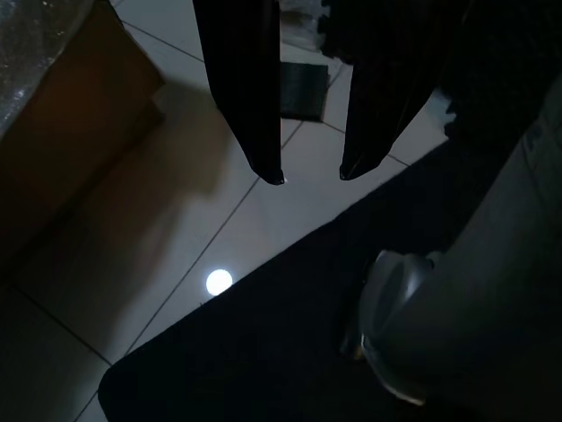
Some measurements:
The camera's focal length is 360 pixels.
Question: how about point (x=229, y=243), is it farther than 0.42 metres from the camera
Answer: Yep

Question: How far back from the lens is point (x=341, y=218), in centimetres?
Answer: About 58.4 centimetres.

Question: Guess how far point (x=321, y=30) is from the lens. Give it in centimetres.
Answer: Maybe 71.6 centimetres.

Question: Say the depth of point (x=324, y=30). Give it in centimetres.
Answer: About 71.3 centimetres.

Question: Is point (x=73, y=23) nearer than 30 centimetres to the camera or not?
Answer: Nope

